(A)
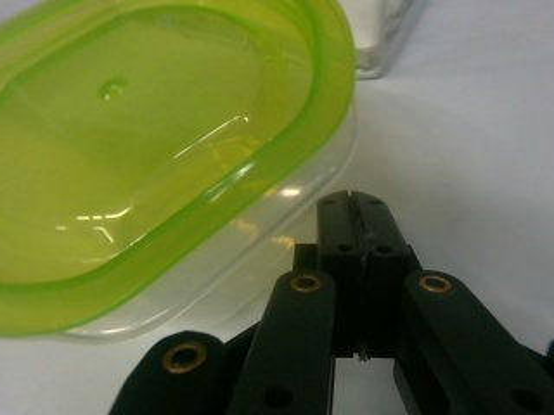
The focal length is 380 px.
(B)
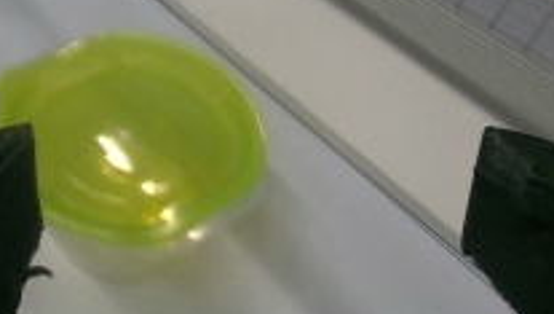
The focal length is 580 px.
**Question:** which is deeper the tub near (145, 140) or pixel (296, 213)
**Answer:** Pixel (296, 213).

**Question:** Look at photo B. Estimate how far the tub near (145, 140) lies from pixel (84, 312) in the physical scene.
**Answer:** 7.6 cm.

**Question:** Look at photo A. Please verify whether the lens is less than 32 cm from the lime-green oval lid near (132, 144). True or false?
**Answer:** True.

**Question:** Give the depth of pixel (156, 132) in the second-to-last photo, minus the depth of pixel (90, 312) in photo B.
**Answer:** -7.4 cm.

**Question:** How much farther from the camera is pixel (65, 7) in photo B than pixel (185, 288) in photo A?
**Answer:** 24.1 cm.

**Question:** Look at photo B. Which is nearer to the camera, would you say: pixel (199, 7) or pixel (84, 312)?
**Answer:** Pixel (84, 312).

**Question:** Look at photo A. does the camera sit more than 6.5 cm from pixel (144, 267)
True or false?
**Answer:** True.

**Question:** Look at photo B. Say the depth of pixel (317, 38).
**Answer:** 35.8 cm.

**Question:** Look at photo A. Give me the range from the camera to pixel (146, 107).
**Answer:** 16.9 cm.

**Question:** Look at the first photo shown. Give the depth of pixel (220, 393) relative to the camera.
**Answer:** 5.7 cm.

